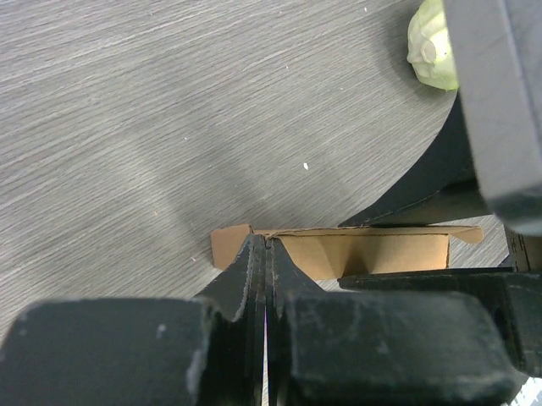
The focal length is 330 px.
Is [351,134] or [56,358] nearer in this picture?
[56,358]

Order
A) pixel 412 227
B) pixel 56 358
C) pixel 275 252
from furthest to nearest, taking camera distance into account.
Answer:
pixel 412 227 → pixel 275 252 → pixel 56 358

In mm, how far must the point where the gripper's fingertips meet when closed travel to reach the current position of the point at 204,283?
98

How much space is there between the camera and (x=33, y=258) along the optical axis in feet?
0.64

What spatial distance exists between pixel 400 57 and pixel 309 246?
9.90 inches

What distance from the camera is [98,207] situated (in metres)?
0.21

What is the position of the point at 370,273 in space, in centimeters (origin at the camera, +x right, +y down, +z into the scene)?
(5.4, 3.8, 18.2)

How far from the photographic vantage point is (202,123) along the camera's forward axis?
242 mm

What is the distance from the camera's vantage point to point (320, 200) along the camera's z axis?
27.1 cm

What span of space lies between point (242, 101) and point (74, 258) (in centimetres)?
16.0

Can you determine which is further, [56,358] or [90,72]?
[90,72]

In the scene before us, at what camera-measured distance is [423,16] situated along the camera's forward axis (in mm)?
278

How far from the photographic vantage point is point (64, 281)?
0.20 metres

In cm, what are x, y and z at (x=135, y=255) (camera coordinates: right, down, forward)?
(-8.8, 3.3, 21.5)

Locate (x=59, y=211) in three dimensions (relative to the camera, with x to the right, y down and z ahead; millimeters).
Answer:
(-130, 4, 202)

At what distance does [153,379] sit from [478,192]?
0.12m

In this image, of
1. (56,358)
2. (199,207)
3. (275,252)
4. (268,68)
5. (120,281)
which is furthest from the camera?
(268,68)

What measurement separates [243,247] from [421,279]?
68 mm

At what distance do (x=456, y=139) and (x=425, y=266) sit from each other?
121mm

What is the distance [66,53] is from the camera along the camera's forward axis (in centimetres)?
21.4

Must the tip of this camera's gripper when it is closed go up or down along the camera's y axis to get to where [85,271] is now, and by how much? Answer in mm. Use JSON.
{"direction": "down", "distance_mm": 23}

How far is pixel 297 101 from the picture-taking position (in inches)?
10.82

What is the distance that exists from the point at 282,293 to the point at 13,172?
197mm

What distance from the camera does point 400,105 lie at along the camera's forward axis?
315 mm

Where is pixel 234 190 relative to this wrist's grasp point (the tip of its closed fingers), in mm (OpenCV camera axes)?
(-24, -29, 96)

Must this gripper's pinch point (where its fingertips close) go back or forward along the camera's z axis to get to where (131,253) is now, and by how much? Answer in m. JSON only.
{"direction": "forward", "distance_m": 0.065}

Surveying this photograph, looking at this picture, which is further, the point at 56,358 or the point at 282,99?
the point at 282,99
